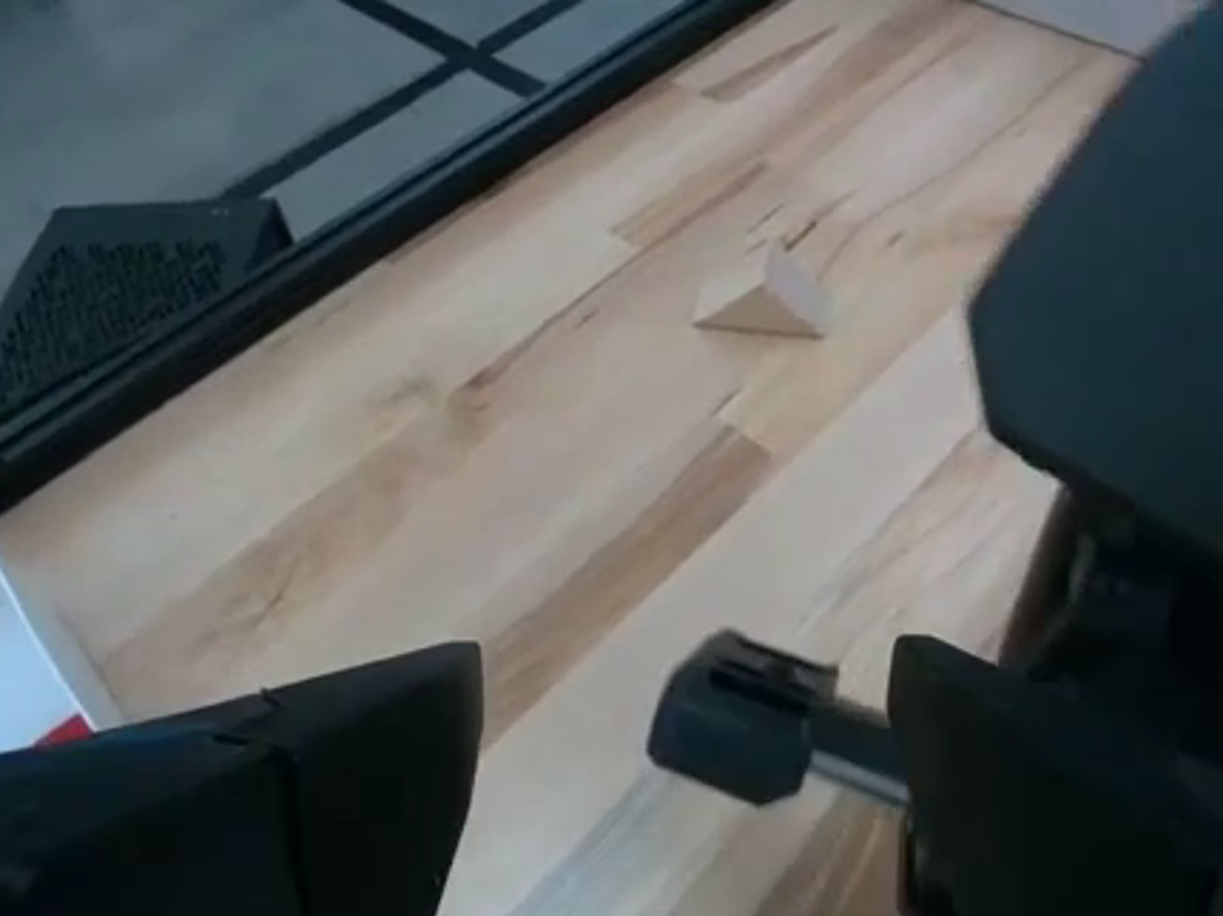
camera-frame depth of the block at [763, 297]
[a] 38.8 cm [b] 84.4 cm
a
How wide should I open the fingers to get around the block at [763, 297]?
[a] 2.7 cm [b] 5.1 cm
b
